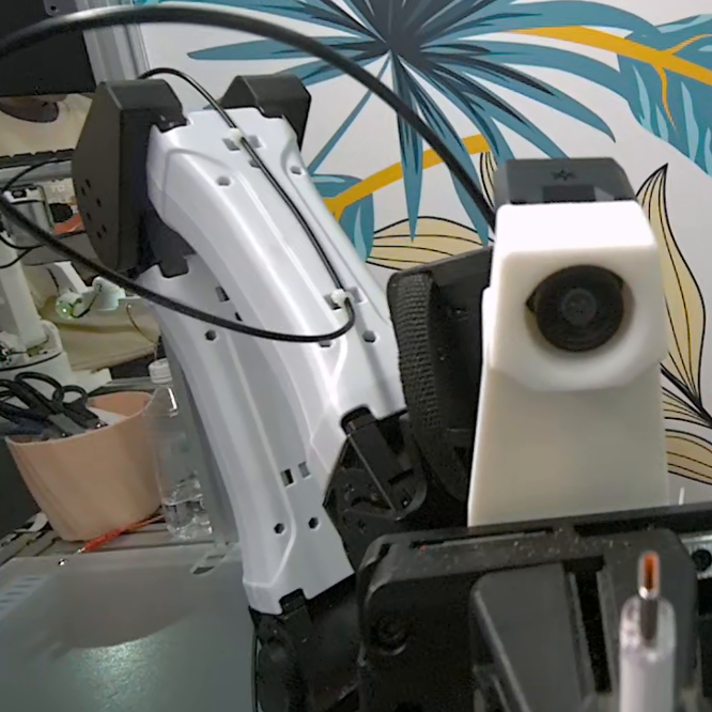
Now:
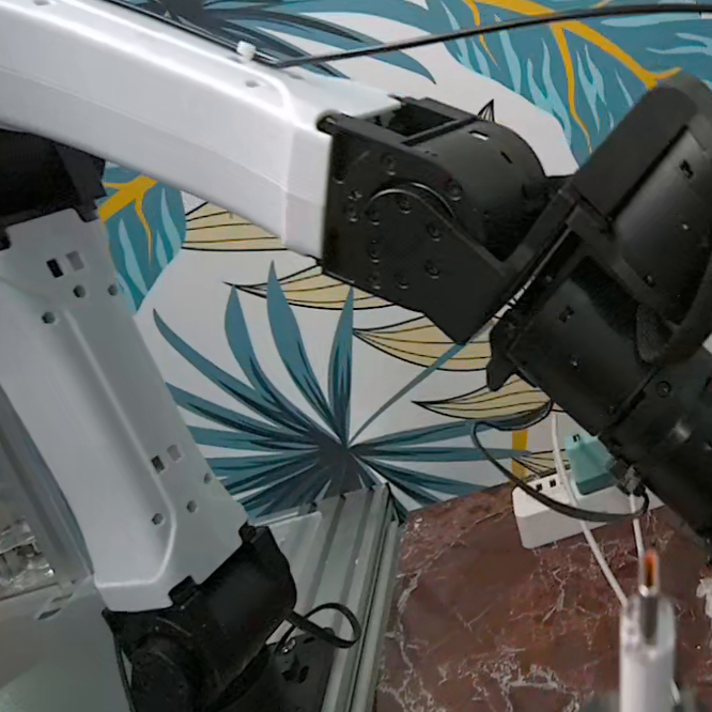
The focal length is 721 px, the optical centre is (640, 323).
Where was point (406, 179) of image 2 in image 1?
moved
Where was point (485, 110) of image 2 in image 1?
[657, 174]
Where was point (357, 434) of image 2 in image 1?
hidden
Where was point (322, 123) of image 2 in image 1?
moved
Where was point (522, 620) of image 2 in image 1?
hidden
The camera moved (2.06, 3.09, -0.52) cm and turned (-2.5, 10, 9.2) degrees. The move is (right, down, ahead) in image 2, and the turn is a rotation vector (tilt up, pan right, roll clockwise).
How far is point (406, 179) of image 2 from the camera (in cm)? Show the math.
Match in image 1: it moved, so can't triangulate
Depth ~ 25.5 cm
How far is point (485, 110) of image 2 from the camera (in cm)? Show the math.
Match in image 1: (657, 174)
Lens distortion: small, but non-square pixels can throw off triangulation
Depth ~ 67.3 cm
